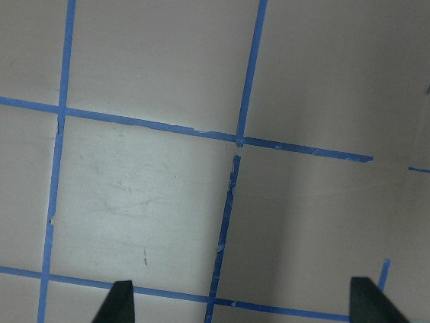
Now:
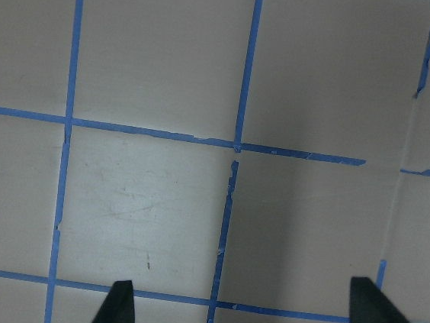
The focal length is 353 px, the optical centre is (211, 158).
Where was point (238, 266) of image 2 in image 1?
[237, 263]
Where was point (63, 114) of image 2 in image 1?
[56, 104]
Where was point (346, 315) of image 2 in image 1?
[346, 314]
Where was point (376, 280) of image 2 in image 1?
[378, 280]
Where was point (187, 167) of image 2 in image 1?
[186, 161]
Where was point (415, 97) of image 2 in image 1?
[427, 92]
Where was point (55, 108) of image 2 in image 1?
[47, 97]
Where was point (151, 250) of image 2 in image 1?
[148, 245]
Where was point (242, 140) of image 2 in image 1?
[245, 134]
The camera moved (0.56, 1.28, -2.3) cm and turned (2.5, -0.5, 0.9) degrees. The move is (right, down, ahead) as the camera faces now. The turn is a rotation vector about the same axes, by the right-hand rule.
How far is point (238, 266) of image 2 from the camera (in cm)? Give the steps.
Match in image 1: (237, 263)
Lens distortion: small
With the camera's turn undone = (237, 263) rotated by (-2.5, 0.5, -0.9) degrees = (242, 280)
Disparity in y = 280 - 266 = 14 px
Pixels from centre = 280 - 158 = 122 px
Depth = (focal length * move down - pixels from centre * move ahead) / disparity = (353 * 1.28 - 122 * (-2.3)) / 14 = (451.84 - (-280.6)) / 14 = 732.44 / 14 = 52.3 cm
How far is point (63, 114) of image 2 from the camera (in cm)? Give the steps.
Match in image 1: (56, 104)
Lens distortion: small
With the camera's turn undone = (56, 104) rotated by (-2.5, 0.5, -0.9) degrees = (60, 122)
Disparity in y = 122 - 114 = 8 px, too small to triangulate
Depth ~ 49.7 cm
